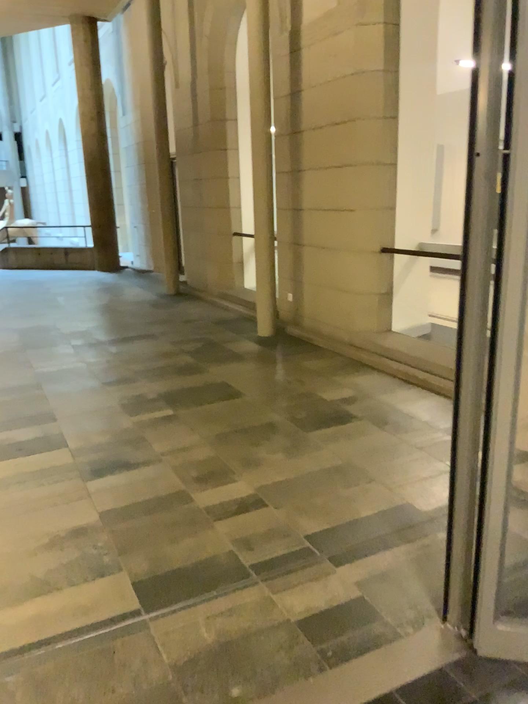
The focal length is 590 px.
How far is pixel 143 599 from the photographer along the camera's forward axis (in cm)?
222

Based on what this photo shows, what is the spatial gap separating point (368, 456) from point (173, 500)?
1136 millimetres

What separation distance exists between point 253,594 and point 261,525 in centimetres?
48

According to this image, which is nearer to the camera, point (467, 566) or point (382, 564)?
point (467, 566)

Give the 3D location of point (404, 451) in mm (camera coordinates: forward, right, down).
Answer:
(3420, 821, 620)

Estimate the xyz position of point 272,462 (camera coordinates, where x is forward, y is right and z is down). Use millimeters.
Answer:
(3326, 53, 665)

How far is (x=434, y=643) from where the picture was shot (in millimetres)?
1961

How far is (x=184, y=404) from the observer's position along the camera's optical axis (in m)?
4.22

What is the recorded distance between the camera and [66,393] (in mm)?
4570

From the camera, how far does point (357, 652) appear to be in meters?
1.93

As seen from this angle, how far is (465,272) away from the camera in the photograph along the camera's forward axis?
1.71m

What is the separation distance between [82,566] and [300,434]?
63.5 inches

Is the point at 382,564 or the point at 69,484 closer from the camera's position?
the point at 382,564

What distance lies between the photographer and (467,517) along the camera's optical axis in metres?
1.91

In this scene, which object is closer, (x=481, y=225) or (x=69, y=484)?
(x=481, y=225)

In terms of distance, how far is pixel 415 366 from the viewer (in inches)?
186

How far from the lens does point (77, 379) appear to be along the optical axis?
15.9 feet

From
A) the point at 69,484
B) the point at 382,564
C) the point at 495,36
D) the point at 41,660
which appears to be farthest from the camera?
the point at 69,484

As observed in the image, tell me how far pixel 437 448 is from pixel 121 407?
2.19 m

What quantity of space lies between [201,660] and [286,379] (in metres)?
2.87

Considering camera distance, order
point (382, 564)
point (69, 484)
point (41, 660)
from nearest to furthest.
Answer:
point (41, 660)
point (382, 564)
point (69, 484)

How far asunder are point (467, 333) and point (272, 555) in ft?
4.26

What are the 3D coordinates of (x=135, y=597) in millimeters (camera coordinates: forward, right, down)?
(2240, -487, 961)
